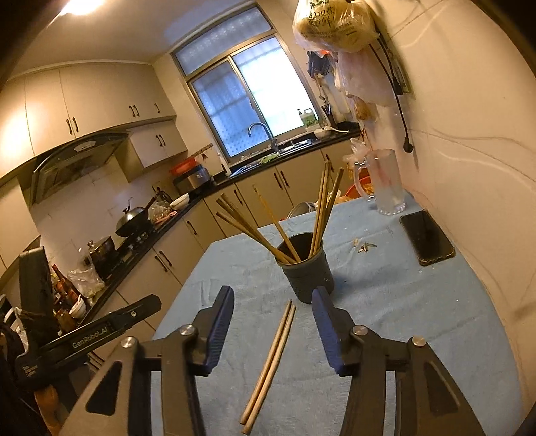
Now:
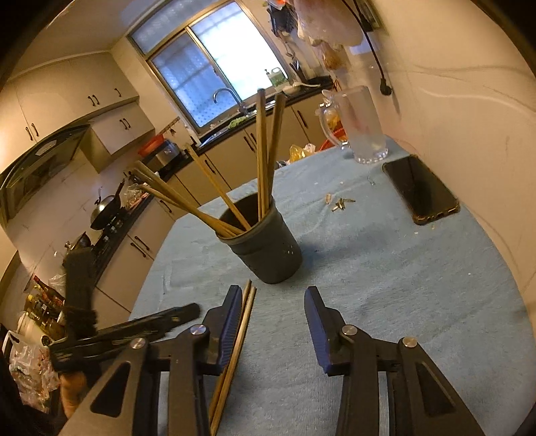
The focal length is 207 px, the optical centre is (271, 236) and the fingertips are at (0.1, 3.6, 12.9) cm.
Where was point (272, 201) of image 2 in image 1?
[321, 240]
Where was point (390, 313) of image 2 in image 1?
[398, 325]
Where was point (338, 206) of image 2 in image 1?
[363, 248]
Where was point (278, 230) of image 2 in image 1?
[322, 263]
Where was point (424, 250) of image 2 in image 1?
[426, 283]
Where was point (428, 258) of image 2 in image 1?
[429, 288]
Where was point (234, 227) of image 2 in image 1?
[288, 257]
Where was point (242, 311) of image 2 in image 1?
[283, 323]
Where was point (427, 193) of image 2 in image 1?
[434, 240]
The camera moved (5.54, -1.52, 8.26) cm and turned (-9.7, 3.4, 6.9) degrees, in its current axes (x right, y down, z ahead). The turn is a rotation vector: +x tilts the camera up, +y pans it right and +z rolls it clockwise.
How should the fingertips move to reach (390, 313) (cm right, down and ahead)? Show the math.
Same point in image 1: (398, 325)
Lens distortion: too large to triangulate
Depth by eye ≈ 17.4 cm
Right of the camera ≈ 12.1 cm
Down from the camera ≈ 7.7 cm
Offset = (right, down, depth) − fingertips = (12.1, 7.7, 17.4) − (0.1, 3.6, 12.9) = (12.0, 4.1, 4.5) cm
Between the fingers? no
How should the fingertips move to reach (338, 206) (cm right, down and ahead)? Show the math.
Same point in image 1: (363, 248)
Lens distortion: too large to triangulate
Depth by eye ≈ 32.3 cm
Right of the camera ≈ 10.9 cm
Down from the camera ≈ -5.0 cm
Offset = (right, down, depth) − fingertips = (10.9, -5.0, 32.3) − (0.1, 3.6, 12.9) = (10.8, -8.6, 19.4) cm
Between the fingers? no
